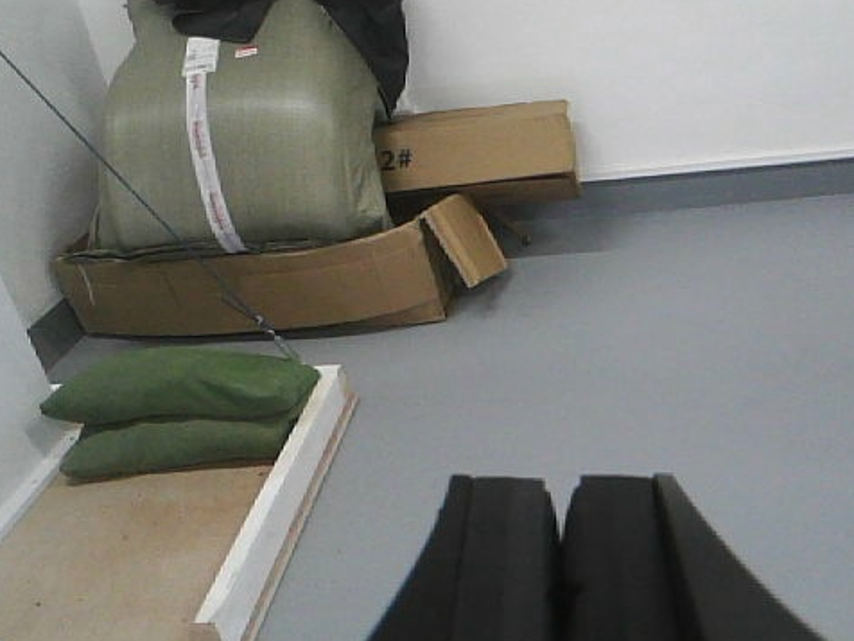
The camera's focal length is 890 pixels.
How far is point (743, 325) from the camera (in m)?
1.921
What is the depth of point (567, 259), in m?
2.326
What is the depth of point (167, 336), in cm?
217.7
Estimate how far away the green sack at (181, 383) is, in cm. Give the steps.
Physical size ≈ 46.2 cm
Edges: (57, 388), (317, 379)
Size in pixels = √((317 - 57)² + (388 - 379)²) = 260 px
Depth = focal length · physical size / size in pixels = 890 · 46.2 / 260 = 158.1 cm
